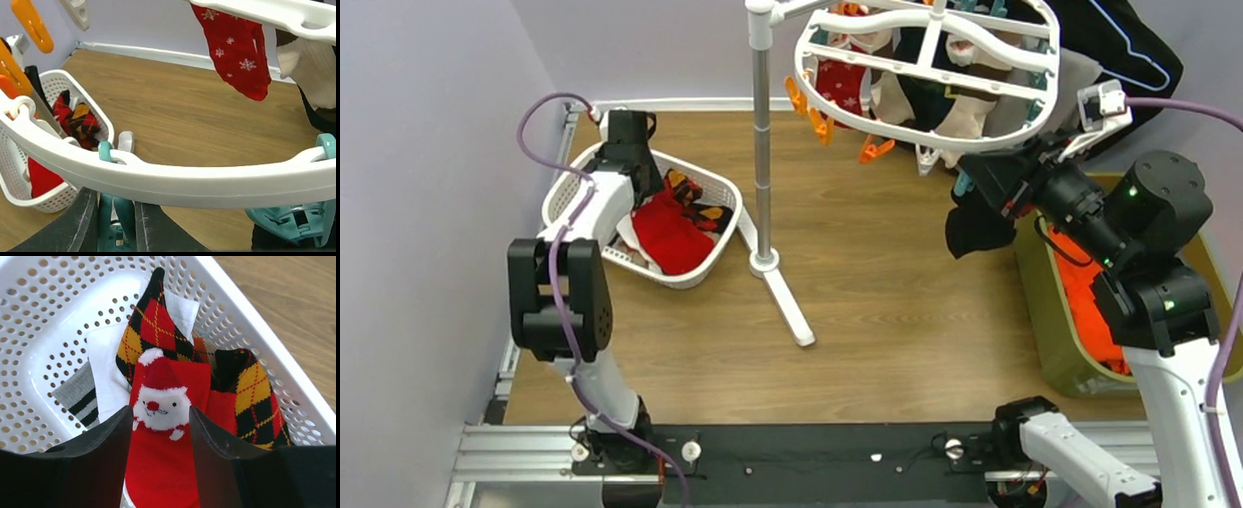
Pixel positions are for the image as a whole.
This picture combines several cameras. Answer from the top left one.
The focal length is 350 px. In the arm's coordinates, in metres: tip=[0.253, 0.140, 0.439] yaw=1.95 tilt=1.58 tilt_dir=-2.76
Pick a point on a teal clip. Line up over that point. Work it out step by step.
Teal clip: at (117, 236)
Going straight down, the gripper lands at: (118, 190)
Offset right in the image ≈ 0.002 m
Offset up in the image ≈ -0.024 m
Image right, in the arm's axes = (cos(yaw), sin(yaw)) = (cos(1.95), sin(1.95)) = (-0.370, 0.929)
Image up, in the arm's axes = (-sin(yaw), cos(yaw)) = (-0.929, -0.370)
Move = offset right × image right + offset up × image up = 0.002 × (-0.370, 0.929) + (-0.024) × (-0.929, -0.370) = (0.022, 0.011) m
Goal = tip + move = (0.253, 0.140) + (0.022, 0.011) = (0.275, 0.151) m
Length of the move = √(0.022² + 0.011²) = 0.025 m
Lined up already (within 0.02 m)? 0.025 ≥ 0.02, so no
